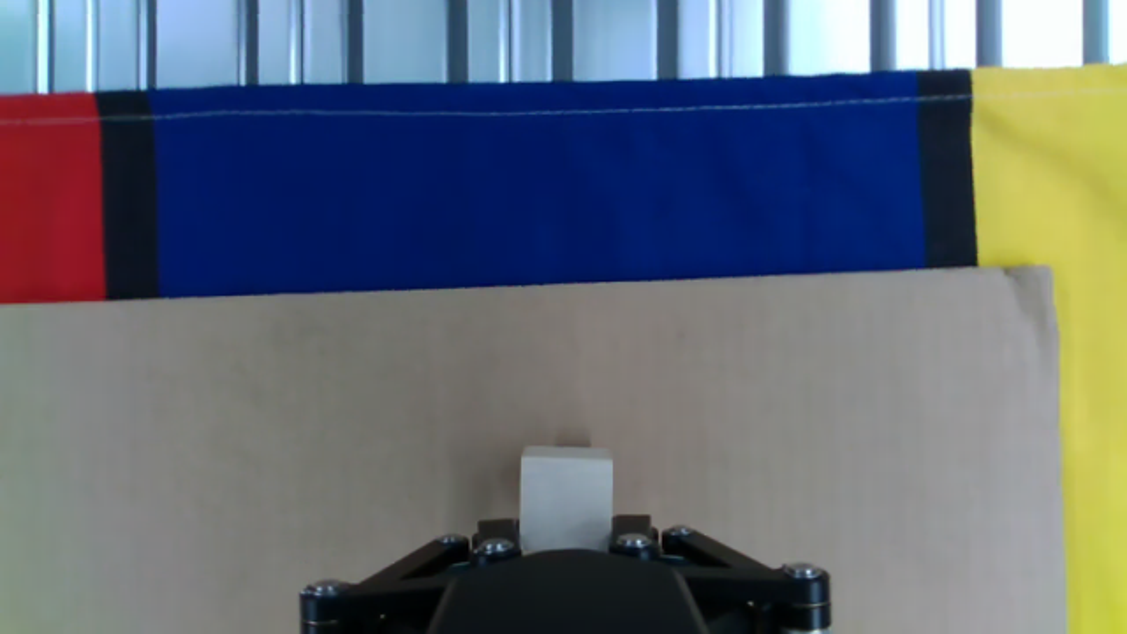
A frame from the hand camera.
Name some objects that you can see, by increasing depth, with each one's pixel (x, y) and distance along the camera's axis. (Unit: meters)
1. brown cardboard sheet: [182, 465], 0.300 m
2. colorful striped cloth: [215, 191], 0.305 m

